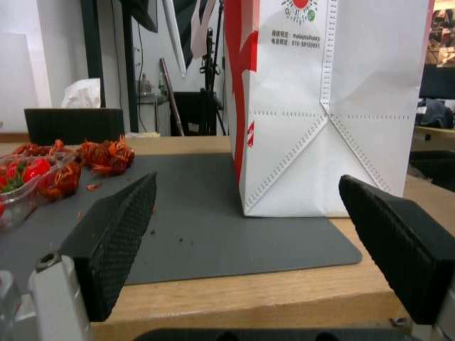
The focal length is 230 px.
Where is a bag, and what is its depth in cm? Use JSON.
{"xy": [332, 95], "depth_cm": 25.6}
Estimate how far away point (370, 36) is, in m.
0.24
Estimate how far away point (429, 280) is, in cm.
7.1
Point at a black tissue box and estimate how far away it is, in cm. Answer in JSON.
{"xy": [71, 123], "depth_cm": 64.4}
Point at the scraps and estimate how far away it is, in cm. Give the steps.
Position in the image: (104, 154)
Opposite edges: (81, 161), (134, 154)
Size in pixels = sqrt((134 - 81)^2 + (161 - 154)^2) = 53 px
Real size ≈ 10.3 cm
Depth = focal length * real size / size in pixels = 230 * 10.3 / 53 = 44.7 cm
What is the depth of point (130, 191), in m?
0.10
